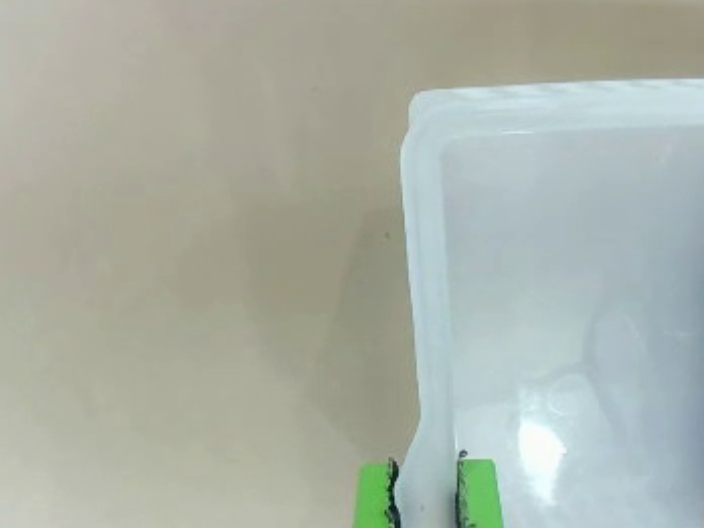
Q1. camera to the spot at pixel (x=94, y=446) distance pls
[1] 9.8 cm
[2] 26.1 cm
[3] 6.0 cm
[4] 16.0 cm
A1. 2

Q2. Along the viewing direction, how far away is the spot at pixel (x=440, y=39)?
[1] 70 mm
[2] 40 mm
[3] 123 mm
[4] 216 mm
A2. 4

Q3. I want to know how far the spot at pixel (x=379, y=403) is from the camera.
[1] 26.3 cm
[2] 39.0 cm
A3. 1

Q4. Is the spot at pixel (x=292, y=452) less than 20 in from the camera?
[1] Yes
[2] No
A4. 1

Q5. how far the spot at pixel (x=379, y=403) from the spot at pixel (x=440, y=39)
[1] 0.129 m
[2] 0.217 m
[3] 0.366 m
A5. 1

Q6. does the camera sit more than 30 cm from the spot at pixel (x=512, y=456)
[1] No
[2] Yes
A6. 1

